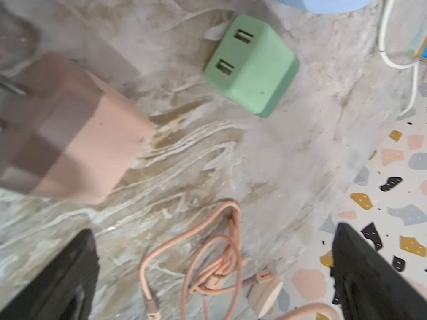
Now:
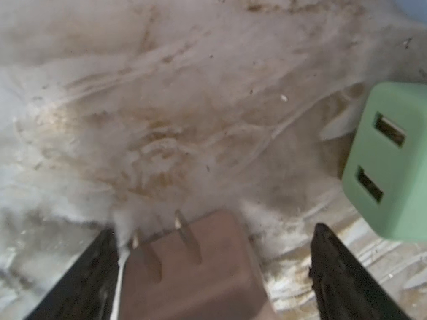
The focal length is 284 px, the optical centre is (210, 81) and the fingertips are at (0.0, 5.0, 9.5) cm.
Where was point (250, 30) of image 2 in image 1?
out of view
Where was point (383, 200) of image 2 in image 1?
[232, 73]
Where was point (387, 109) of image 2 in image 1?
[244, 26]
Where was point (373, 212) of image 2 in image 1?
[225, 80]
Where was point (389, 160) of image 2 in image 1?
[241, 50]
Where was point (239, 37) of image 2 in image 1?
out of view
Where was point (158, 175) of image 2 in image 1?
[104, 6]
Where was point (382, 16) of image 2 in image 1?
out of view
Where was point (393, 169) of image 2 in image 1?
[242, 55]
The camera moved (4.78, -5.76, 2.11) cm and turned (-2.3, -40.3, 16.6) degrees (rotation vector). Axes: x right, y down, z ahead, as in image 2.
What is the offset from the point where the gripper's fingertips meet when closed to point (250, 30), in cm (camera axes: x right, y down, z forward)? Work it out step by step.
Match in image 1: out of view, so can't triangulate
Depth by eye ≈ 7.9 cm
Right of the camera = (x − centre x) × depth / focal length = (250 − 210) × 7.9 / 284 = 1.1 cm
Down from the camera = (y − centre y) × depth / focal length = (30 − 81) × 7.9 / 284 = -1.4 cm
From the fingertips = (right, down, depth) − fingertips = (1.1, -1.4, 7.9) − (0.0, 5.0, 9.5) = (1.1, -6.4, -1.6) cm
Between the fingers? no
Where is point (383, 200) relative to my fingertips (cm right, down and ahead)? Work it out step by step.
Match in image 1: (232, 73)
Lens distortion: small
With the camera's turn undone = (232, 73) rotated by (2.3, 40.3, -16.6) degrees = (480, 10)
Shift in y = 10 − 200 = -190 px
Pixels from centre = 10 − 81 = -71 px
Depth = (focal length × move down − pixels from centre × move ahead) / shift = (284 × (-5.76) − (-71) × 2.11) / (-190) = (-1635.84 − (-149.81)) / (-190) = -1486.03 / (-190) = 7.8 cm
Right of the camera ≈ 4.8 cm
Down from the camera ≈ 3.1 cm
From the fingertips = (right, down, depth) − fingertips = (4.8, 3.1, 7.8) − (0.0, 5.0, 9.5) = (4.8, -1.9, -1.7) cm
Between the fingers? no
